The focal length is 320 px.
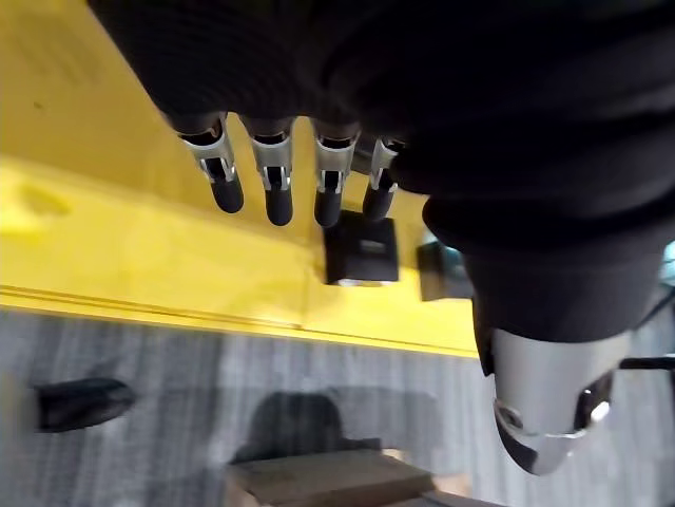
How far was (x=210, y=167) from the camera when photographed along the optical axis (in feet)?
0.51

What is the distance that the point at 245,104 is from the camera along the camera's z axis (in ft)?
0.28

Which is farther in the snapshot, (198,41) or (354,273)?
(354,273)

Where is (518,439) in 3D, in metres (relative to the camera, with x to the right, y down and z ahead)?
(0.120, 0.122, 0.222)

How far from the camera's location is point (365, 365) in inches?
29.43

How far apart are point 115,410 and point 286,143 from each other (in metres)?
0.56

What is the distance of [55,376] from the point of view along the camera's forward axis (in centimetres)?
47.5

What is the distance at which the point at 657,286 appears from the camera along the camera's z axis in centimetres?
11.2

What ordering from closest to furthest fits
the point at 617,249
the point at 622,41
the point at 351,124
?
1. the point at 622,41
2. the point at 617,249
3. the point at 351,124

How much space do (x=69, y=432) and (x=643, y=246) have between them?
673 mm

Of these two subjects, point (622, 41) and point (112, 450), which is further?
point (112, 450)

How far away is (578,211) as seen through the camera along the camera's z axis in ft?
0.27

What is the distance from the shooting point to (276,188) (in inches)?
6.78

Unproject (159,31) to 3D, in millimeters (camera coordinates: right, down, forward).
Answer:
(-36, -45, 62)

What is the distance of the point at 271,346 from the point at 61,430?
329mm

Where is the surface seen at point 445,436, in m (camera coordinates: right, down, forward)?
(0.258, 0.444, 0.826)

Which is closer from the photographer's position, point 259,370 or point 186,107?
point 186,107

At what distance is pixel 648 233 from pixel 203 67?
11.4cm

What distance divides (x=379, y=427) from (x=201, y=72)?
2.589 ft

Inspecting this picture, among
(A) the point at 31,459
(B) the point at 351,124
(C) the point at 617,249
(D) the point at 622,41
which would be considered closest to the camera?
(D) the point at 622,41

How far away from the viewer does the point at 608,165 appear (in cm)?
7.5

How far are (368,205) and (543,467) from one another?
23.0 cm

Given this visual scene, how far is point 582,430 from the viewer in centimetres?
18.8
